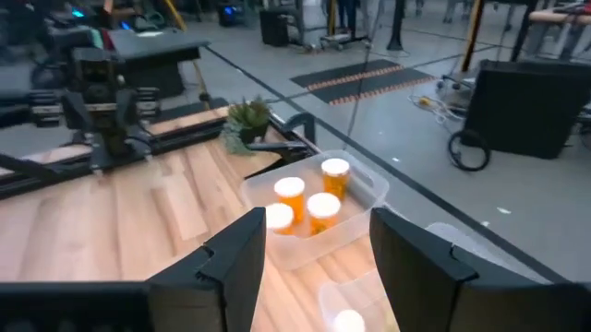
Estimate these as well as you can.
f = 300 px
### What distance is the point at <580, 75> from the camera at, in cm?
172

### what is distance of the point at <452, 49> to the camera
In cm, please.
417

### How far back is the point at <242, 79> relative to the point at <283, 111>, as seen by the camera, in cm?
86

### Which is closer to the camera if you compare the point at <23, 261> and the point at <502, 28>?
point at <23, 261>

### What's the z-distance of the point at <25, 169> from the camera, in cm?
60

### What distance is there between the point at <25, 169> and the point at <452, 49>, in cm?
483

### What's the as-the-crow-flies distance from the point at <242, 79> to the point at <502, 28>, in cm?
399

### In the actual world, the point at <283, 111> is how far from the point at <580, 75>, in cm?
213

